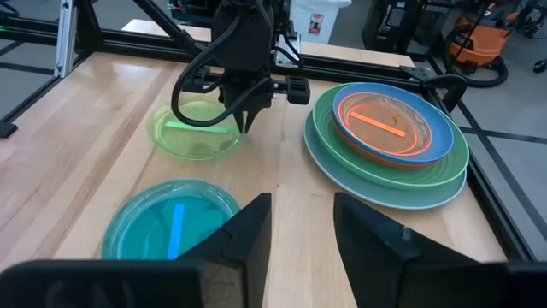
Which way should the wrist camera pan, left or right, to bring the light blue plate at (422, 199) to the middle of the image?
=> right
Turning the image 90 degrees counterclockwise, in which half would the light blue plate at (422, 199) land, top or bottom?
=> top
